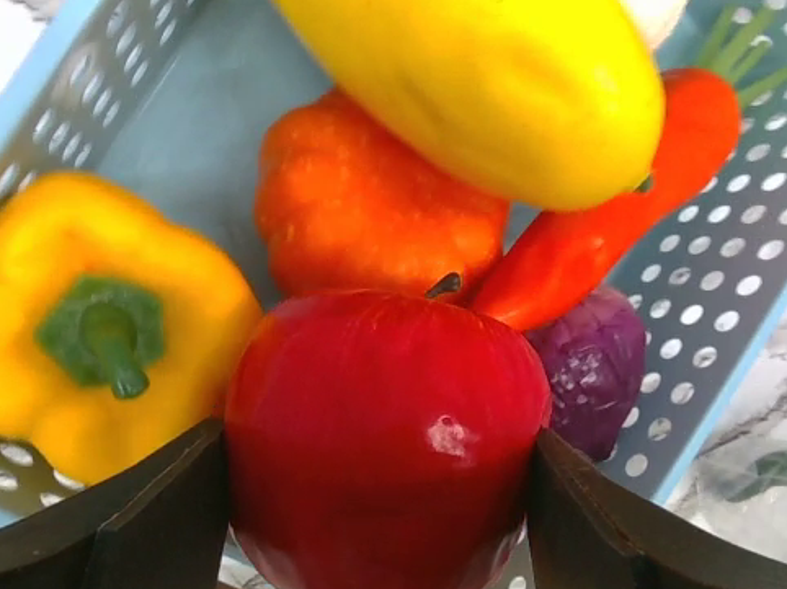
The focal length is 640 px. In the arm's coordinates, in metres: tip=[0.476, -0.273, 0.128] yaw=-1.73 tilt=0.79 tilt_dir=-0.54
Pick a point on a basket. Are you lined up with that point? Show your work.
Basket: pixel (154, 85)
Where the gripper would land if lowered straight down: (375, 444)
Offset right in the image: about -0.044 m
Offset up in the image: about 0.100 m
Image right, in the arm's axes = (cos(yaw), sin(yaw)) = (cos(-1.73), sin(-1.73)) = (-0.159, -0.987)
Image up, in the arm's axes = (-sin(yaw), cos(yaw)) = (0.987, -0.159)
Move = offset right * image right + offset up * image up = -0.044 * (-0.159, -0.987) + 0.100 * (0.987, -0.159) = (0.106, 0.028) m
New position = tip + move = (0.476, -0.273) + (0.106, 0.028) = (0.582, -0.245) m
Distance to move = sqrt(0.106^2 + 0.028^2) = 0.110 m
Lined up (within 0.02 m)? 0.110 >= 0.02, so no
